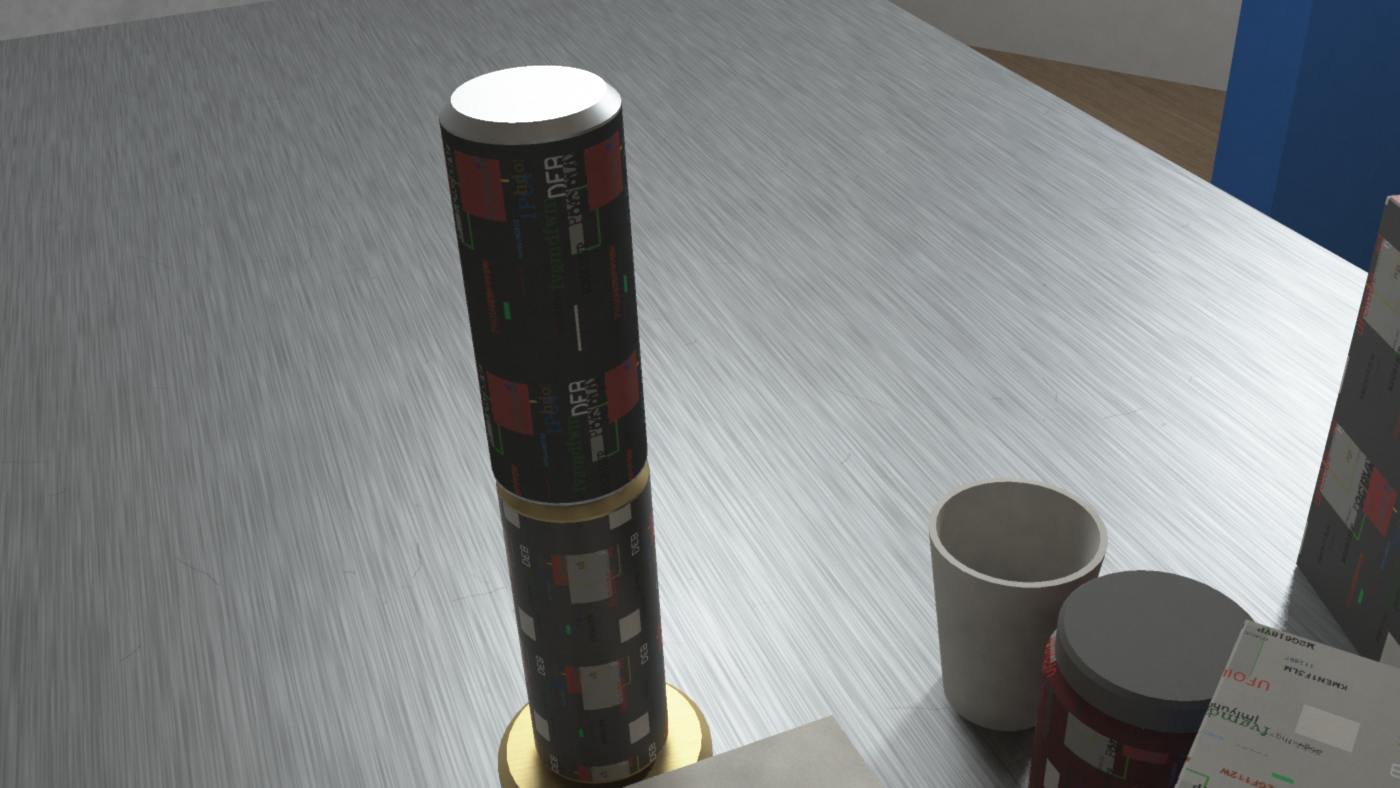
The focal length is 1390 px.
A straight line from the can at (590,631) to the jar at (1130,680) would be 19 centimeters long.
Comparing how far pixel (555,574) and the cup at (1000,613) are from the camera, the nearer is pixel (555,574).
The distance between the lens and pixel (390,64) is 133 centimeters.
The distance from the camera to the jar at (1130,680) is 47 centimeters.
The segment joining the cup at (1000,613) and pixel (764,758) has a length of 11 centimeters.
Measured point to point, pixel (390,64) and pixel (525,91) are 99 centimeters apart.
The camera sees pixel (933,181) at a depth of 106 centimeters.
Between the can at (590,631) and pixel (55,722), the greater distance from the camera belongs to pixel (55,722).
